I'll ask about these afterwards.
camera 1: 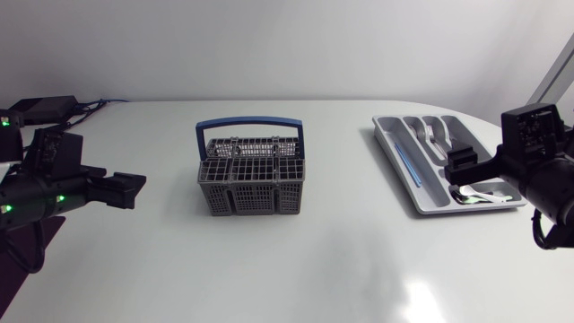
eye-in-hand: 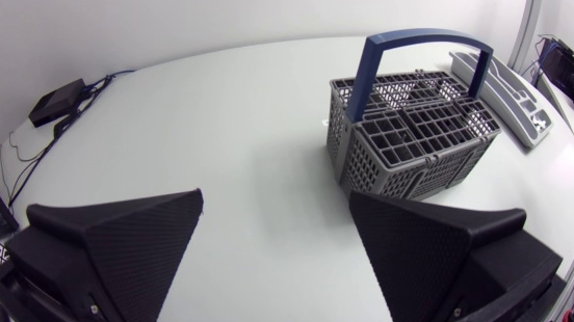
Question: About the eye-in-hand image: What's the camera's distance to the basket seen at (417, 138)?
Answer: The camera is 230 millimetres from the basket seen at (417, 138).

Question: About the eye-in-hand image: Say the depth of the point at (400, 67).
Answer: The point at (400, 67) sits about 537 millimetres away.

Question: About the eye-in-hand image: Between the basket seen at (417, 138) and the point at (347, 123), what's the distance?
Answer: Straight line: 81 millimetres.

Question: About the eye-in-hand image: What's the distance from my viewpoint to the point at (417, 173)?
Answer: I'd say 216 millimetres.

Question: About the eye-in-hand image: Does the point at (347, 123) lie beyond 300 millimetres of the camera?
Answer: no

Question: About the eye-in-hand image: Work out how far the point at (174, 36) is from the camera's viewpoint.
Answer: That's 554 millimetres.

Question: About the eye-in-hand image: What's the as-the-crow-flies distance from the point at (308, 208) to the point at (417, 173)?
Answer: ~147 millimetres

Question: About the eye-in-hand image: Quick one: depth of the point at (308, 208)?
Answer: Roughly 307 millimetres.

